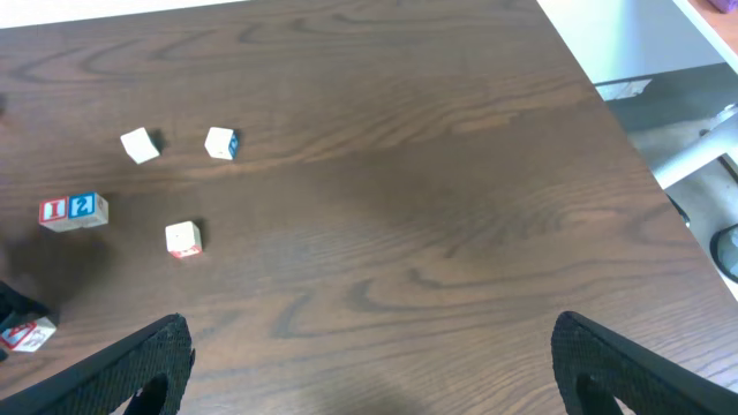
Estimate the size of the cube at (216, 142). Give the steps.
Physical size ≈ 4.2 cm
Edge pixels: (205, 140), (238, 146)
Size in pixels = √((238 - 205)² + (146 - 140)²) = 34 px
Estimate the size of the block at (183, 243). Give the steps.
Physical size ≈ 3.9 cm
Edge pixels: (180, 223), (186, 255)
Size in pixels = √((186 - 180)² + (255 - 223)²) = 33 px
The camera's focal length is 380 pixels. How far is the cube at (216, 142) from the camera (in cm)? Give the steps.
Distance from the camera = focal length × physical size / size in pixels = 380 × 4.2 / 34 = 46.9 cm
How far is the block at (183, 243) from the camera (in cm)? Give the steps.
Distance from the camera = focal length × physical size / size in pixels = 380 × 3.9 / 33 = 44.9 cm
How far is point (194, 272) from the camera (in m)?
0.448
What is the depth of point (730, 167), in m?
1.616
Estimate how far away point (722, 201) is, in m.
1.542
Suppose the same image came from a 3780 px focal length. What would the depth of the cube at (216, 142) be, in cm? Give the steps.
Distance from the camera = focal length × physical size / size in pixels = 3780 × 4.2 / 34 = 466.9 cm
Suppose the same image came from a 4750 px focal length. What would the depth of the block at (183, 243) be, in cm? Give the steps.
Distance from the camera = focal length × physical size / size in pixels = 4750 × 3.9 / 33 = 561.4 cm
